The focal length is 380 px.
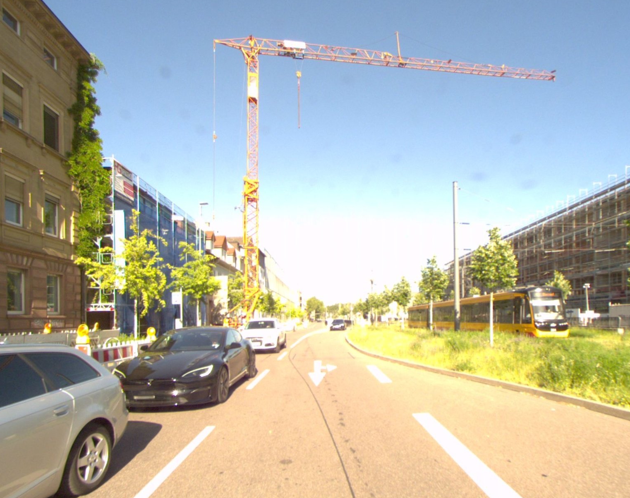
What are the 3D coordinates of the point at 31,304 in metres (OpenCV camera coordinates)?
(-11.81, 2.40, 15.93)

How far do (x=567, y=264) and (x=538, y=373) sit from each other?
268 feet

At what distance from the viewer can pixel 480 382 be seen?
7.88 meters

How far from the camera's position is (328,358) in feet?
47.7

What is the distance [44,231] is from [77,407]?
56.5 ft

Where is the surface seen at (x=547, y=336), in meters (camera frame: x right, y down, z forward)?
(13.95, 5.27, 21.45)

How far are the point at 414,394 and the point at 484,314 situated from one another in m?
24.7

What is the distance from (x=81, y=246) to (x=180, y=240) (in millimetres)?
9772

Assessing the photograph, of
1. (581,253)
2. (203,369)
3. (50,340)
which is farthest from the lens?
(581,253)

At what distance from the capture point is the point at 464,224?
75.9 ft

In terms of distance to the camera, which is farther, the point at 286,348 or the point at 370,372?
the point at 286,348

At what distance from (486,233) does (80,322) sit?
2038cm

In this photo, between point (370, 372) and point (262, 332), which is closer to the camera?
point (370, 372)

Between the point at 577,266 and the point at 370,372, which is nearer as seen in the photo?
the point at 370,372

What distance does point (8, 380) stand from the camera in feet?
9.60

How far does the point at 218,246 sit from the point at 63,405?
47.2 m

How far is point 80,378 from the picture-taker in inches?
144

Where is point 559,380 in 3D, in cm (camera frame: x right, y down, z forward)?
(450, 240, 645)

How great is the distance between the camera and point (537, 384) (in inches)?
284

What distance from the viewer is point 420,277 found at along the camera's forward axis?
27.3 metres

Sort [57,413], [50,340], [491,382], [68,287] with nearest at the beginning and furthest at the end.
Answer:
[57,413] → [491,382] → [50,340] → [68,287]

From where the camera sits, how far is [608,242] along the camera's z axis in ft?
196

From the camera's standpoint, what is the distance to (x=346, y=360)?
13.7 m
